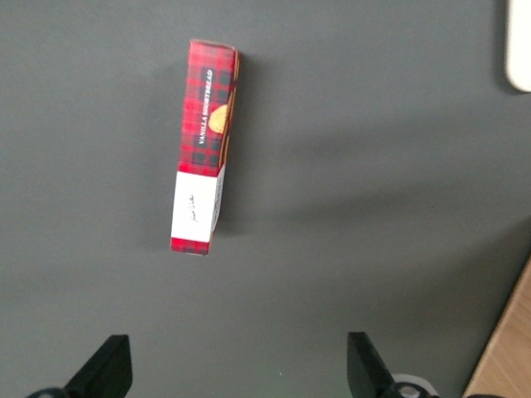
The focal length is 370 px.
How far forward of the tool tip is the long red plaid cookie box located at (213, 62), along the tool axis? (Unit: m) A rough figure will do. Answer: 0.19 meters.
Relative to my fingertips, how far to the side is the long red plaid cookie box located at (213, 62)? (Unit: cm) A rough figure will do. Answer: Left by 3 centimeters.
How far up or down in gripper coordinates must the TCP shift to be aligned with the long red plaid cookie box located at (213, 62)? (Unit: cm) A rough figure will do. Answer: Up by 16 centimeters.
